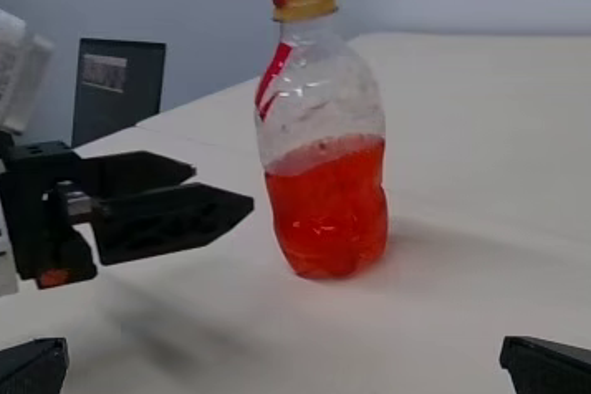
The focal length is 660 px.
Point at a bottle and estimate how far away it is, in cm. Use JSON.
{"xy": [323, 144], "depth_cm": 32.2}
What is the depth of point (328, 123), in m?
0.318
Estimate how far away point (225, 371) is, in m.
0.327
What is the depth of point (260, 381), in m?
0.315
